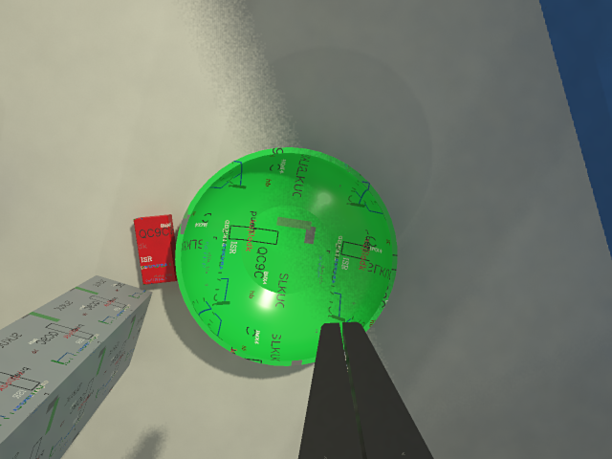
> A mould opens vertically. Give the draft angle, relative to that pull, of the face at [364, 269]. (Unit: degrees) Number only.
49
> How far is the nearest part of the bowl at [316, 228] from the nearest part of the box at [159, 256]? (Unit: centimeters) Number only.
2
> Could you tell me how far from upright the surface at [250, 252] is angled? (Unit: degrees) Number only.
90
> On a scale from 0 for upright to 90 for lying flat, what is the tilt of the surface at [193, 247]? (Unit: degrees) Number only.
34
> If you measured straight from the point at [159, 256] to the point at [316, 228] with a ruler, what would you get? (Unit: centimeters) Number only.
13
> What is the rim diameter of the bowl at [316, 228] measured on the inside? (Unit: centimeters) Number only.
16
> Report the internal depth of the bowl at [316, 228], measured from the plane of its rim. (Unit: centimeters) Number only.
4
